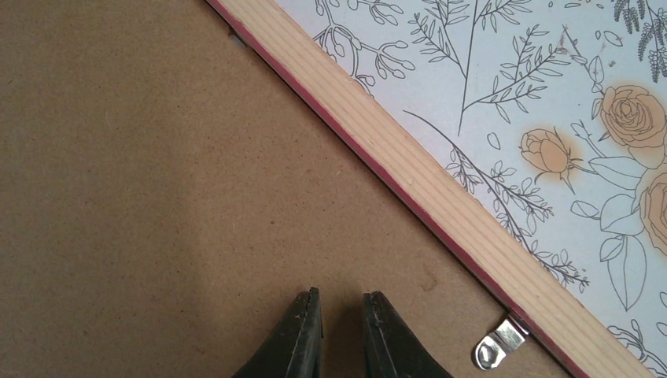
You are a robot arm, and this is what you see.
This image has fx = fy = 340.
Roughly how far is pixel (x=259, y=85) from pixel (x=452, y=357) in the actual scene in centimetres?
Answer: 10.5 cm
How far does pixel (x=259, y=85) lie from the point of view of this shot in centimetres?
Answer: 11.4 cm
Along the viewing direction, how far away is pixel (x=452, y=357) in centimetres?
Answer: 10.0 cm
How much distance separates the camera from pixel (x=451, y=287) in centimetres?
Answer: 10.4 cm
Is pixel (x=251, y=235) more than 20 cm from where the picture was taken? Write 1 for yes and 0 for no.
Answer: 0
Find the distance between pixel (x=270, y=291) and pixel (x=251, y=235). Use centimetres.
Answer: 1.8 cm
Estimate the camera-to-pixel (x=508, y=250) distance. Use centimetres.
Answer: 9.9 cm
